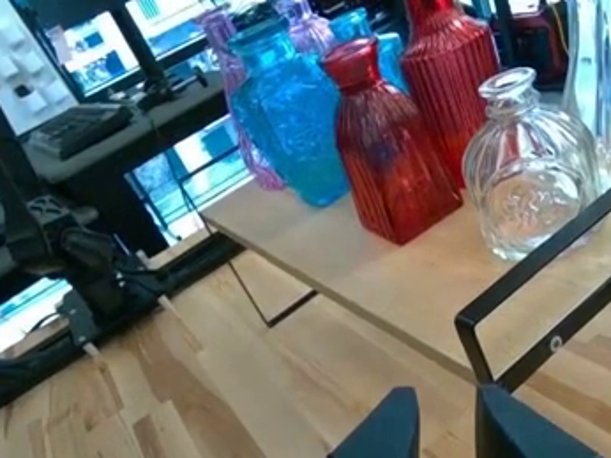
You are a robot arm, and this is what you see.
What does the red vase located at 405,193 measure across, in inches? About 2.1 inches across.
